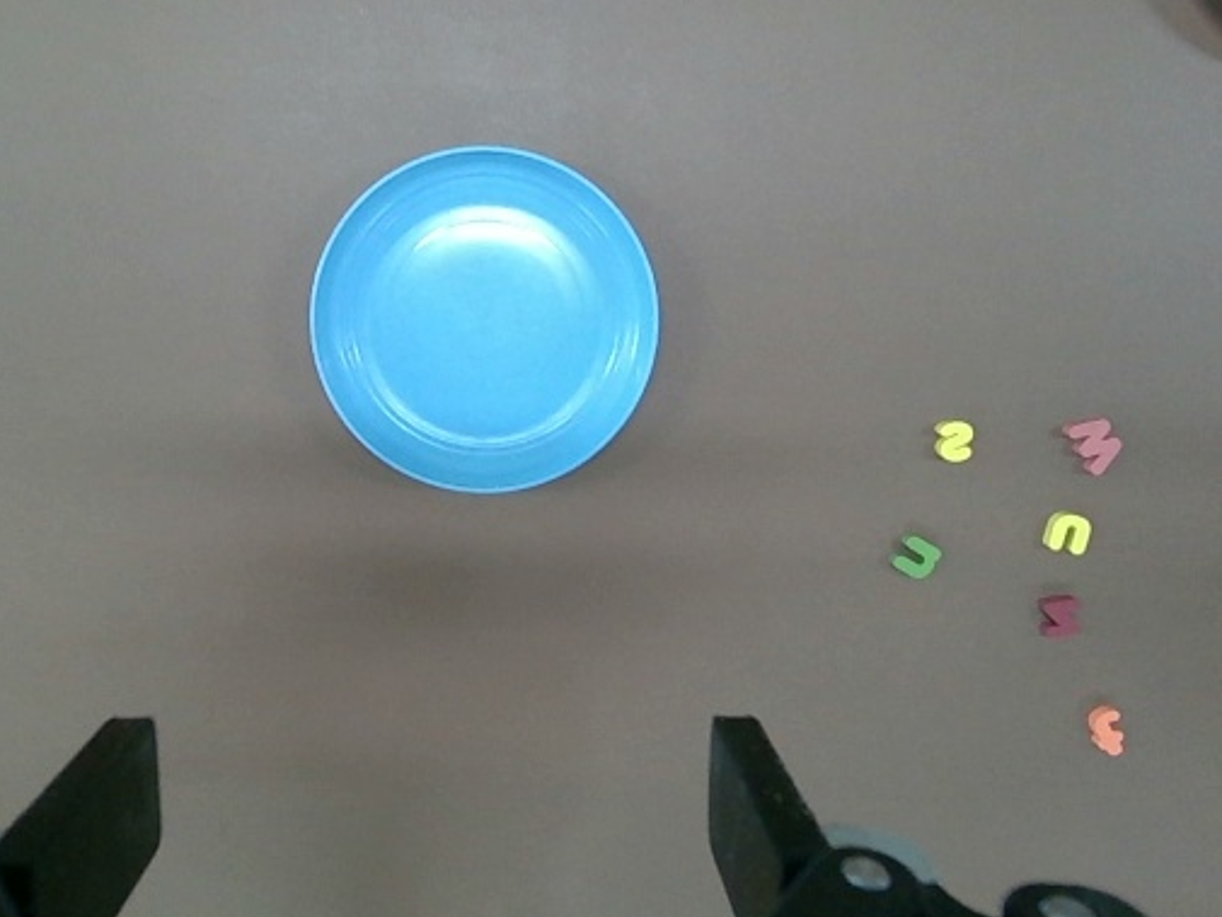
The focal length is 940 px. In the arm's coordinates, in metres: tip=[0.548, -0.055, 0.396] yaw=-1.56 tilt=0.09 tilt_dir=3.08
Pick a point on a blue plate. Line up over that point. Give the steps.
Blue plate: at (487, 323)
Where the gripper would land: (483, 369)
Gap right in the picture ≈ 0.003 m
Gap up in the picture ≈ 0.028 m
Picture right, in the arm's axes = (cos(yaw), sin(yaw)) = (cos(-1.56), sin(-1.56)) = (0.011, -1.000)
Picture up, in the arm's axes = (-sin(yaw), cos(yaw)) = (1.000, 0.011)
Move = gap right × picture right + gap up × picture up = 0.003 × (0.011, -1.000) + 0.028 × (1.000, 0.011) = (0.028, -0.003) m
Goal = tip + move = (0.548, -0.055) + (0.028, -0.003) = (0.576, -0.058) m
Length of the move = √(0.028² + (-0.003)²) = 0.028 m
Already lined up (within 0.02 m)? 0.028 ≥ 0.02, so no
